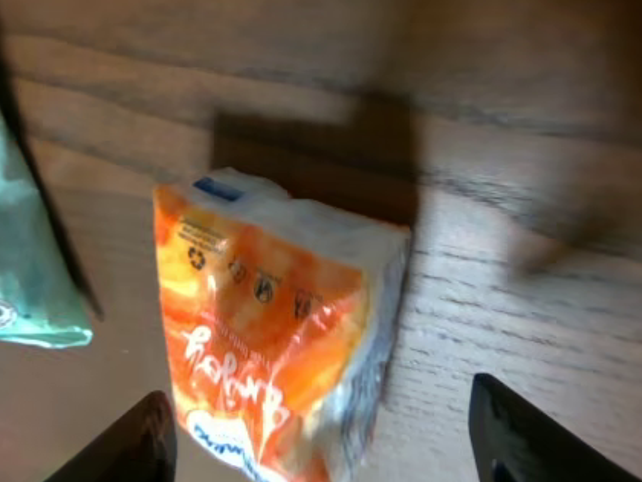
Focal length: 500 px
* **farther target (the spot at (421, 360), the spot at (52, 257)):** the spot at (52, 257)
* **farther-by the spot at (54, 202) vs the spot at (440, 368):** 1.0 inches
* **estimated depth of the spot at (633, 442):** 4.5 inches
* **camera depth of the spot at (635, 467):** 4.7 inches
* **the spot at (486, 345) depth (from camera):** 4.6 inches
